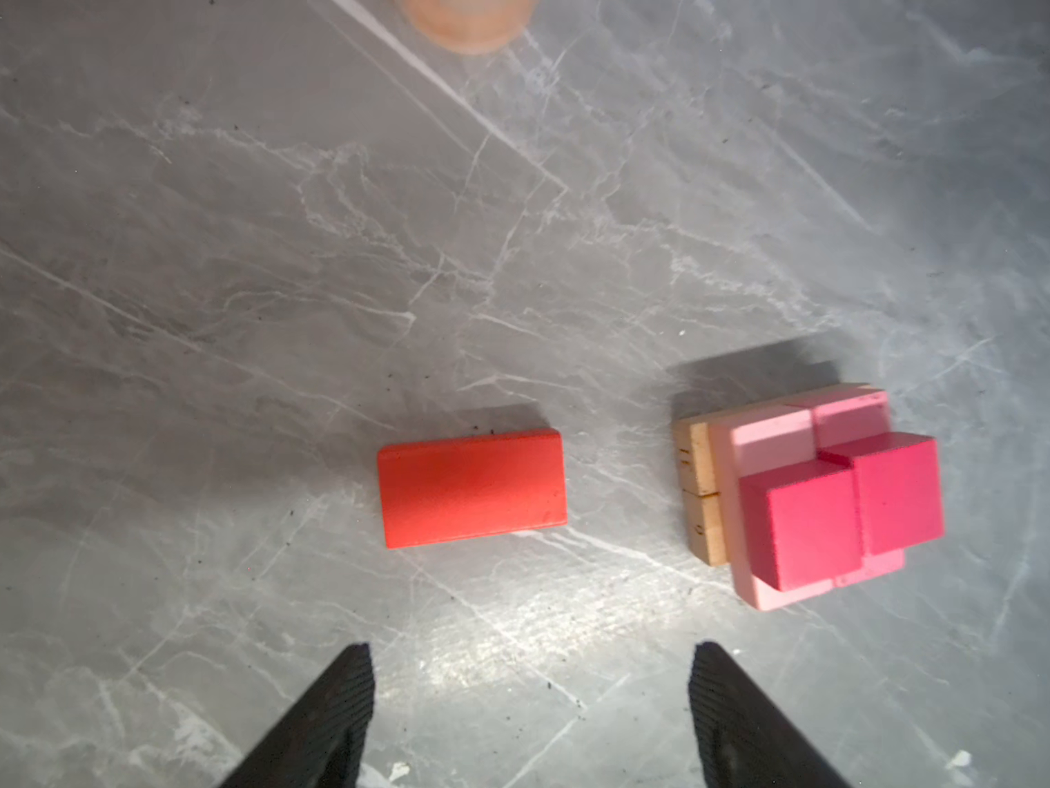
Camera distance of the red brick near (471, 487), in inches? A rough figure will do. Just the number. 6
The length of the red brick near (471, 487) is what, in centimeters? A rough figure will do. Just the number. 6
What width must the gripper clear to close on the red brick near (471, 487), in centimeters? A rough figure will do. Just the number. 3
